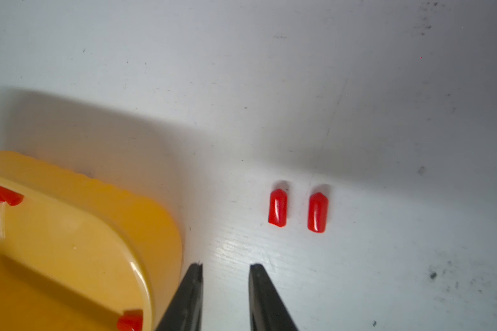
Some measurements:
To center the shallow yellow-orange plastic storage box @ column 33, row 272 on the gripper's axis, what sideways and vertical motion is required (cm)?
left: 19.6 / down: 11.5
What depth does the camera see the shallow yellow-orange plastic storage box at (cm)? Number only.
22.3
